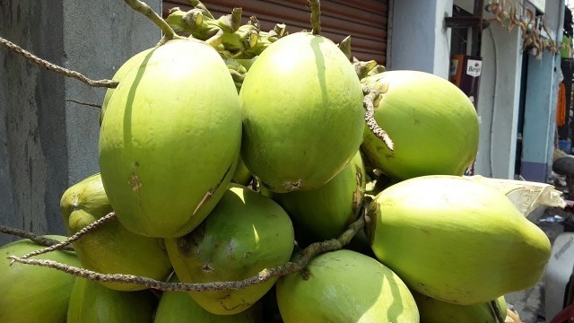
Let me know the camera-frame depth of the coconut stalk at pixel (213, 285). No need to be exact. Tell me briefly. 93 centimeters from the camera.
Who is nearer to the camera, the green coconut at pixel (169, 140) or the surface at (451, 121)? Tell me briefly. The green coconut at pixel (169, 140).
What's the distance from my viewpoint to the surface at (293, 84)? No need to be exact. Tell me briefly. About 96 centimeters.
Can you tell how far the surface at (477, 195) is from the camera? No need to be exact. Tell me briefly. Around 100 centimeters.
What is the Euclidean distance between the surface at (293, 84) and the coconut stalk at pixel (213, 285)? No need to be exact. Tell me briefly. Around 25 centimeters, point to point.
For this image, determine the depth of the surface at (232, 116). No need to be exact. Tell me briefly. The surface at (232, 116) sits about 94 centimeters away.
